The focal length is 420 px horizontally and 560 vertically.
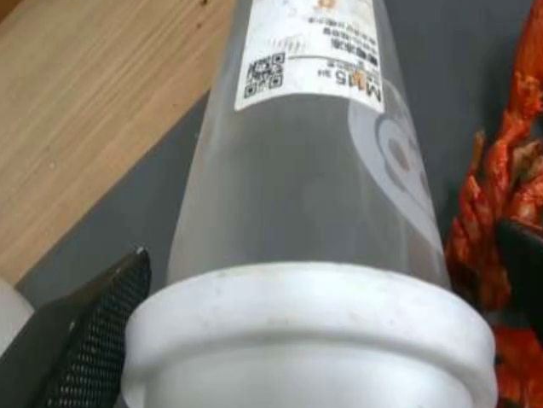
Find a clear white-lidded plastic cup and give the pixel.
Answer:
[311,156]

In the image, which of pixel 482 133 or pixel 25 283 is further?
pixel 25 283

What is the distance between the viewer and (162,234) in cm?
21.9

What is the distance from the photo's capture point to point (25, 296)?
0.240 metres

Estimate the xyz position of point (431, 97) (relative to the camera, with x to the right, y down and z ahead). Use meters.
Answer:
(0.073, -0.036, 0.185)

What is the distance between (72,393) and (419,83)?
168mm

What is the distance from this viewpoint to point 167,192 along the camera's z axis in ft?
0.748

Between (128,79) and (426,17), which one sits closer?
(426,17)

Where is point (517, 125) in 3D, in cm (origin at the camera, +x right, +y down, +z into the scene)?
(9.2, -2.2, 15.0)

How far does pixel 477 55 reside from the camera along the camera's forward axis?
0.602ft

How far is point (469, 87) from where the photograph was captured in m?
0.180

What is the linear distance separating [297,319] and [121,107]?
22.8cm

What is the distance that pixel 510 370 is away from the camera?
5.02 inches

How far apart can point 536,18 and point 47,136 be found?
11.28 inches

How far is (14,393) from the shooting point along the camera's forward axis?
0.073 m

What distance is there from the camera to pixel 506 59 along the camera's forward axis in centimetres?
17.7

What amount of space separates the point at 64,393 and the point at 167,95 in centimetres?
19.3

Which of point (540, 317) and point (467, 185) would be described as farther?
point (467, 185)
